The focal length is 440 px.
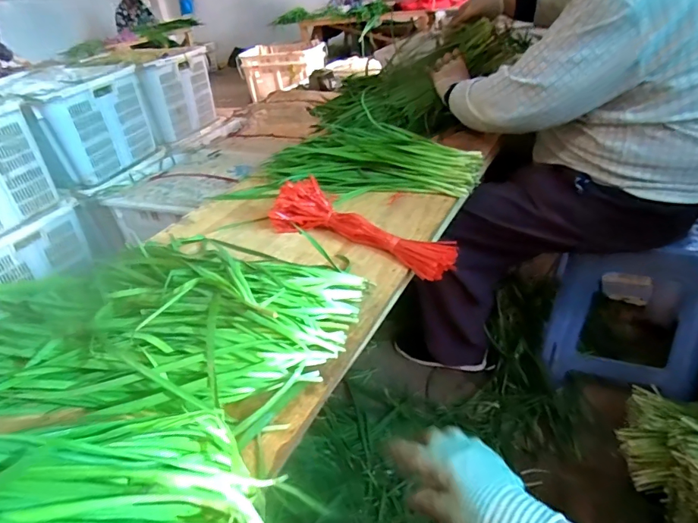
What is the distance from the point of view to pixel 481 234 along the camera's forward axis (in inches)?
39.43

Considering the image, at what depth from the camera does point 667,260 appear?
0.95 m

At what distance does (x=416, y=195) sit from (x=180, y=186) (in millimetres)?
1098

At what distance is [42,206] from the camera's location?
1.56 metres

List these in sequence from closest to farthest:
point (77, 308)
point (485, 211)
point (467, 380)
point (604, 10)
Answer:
1. point (77, 308)
2. point (604, 10)
3. point (485, 211)
4. point (467, 380)

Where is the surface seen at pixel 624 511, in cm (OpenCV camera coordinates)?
(53.7, 48.7, 85.2)

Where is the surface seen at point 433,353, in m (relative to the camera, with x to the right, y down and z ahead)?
(0.242, 0.263, 1.250)

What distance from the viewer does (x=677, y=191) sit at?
0.79m

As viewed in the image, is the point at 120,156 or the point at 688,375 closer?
the point at 688,375

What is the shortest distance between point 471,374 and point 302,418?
0.91 m

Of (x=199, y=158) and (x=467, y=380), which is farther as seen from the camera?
(x=199, y=158)

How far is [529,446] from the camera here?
104.9 cm

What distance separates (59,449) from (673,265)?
1119mm

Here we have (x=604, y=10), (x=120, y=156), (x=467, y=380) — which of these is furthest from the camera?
(x=120, y=156)

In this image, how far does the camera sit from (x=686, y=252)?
896 millimetres

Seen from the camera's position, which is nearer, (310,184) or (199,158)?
(310,184)

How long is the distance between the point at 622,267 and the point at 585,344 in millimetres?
339

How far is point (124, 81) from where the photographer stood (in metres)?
1.76

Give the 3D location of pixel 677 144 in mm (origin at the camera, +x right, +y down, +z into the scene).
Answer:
(559, -199, 743)

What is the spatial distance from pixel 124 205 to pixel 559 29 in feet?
4.64

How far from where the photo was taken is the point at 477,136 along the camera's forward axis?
104.0cm

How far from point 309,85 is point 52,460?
2749 millimetres

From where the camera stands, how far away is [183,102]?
6.989ft
